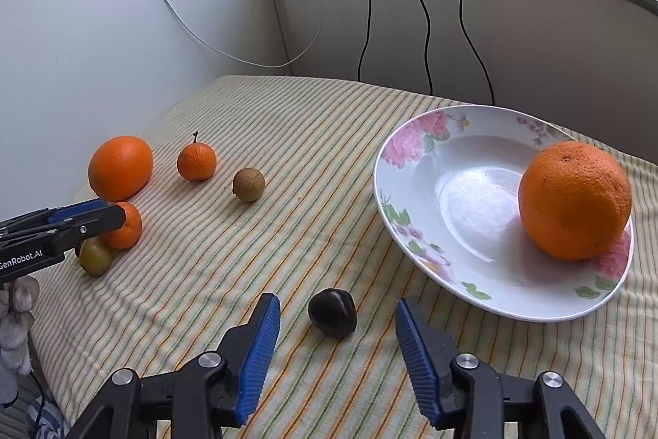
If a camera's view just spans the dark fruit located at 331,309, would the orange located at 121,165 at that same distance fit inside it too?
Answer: no
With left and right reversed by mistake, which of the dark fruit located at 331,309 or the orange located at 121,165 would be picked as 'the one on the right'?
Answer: the orange
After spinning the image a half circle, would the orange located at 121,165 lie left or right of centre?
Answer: right
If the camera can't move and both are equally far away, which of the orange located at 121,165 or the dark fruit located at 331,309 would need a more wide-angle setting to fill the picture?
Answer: the orange
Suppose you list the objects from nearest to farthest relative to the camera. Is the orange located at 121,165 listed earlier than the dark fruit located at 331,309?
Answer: no
